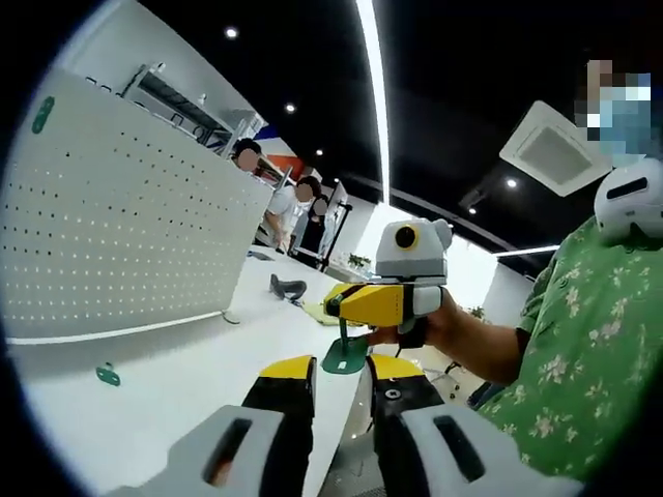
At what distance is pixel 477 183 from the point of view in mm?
3079

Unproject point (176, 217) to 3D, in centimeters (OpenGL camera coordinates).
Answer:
(-28.6, 6.3, -30.9)

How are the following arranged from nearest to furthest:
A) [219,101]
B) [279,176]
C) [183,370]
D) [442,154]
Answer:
[183,370] < [219,101] < [442,154] < [279,176]

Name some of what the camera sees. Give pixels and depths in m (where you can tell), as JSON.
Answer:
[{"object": "white table", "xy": [186, 384], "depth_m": 0.250}, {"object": "white pegboard panel", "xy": [124, 228]}]

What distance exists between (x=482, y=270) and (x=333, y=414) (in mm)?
5835

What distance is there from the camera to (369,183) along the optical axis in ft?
17.188

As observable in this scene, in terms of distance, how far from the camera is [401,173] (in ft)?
13.806

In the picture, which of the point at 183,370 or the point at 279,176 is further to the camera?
the point at 279,176

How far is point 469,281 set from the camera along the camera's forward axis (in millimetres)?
4806

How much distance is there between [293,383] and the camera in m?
0.077

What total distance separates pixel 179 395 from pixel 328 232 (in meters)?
2.093

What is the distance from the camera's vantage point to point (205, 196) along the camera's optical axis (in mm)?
355

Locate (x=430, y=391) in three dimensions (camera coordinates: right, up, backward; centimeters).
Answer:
(3.6, -5.4, -6.7)

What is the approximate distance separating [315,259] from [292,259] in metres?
0.262

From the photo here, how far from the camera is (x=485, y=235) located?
4.404 metres

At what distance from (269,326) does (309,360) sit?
58.3 centimetres

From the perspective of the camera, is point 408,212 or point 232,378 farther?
point 408,212

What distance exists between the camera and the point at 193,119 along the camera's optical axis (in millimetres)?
1946
